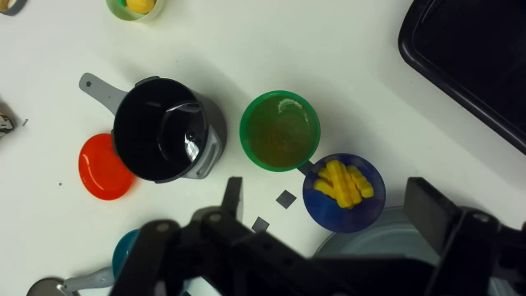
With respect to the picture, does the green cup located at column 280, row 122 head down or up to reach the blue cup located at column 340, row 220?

Down.

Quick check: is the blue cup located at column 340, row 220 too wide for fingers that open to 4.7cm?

Yes.

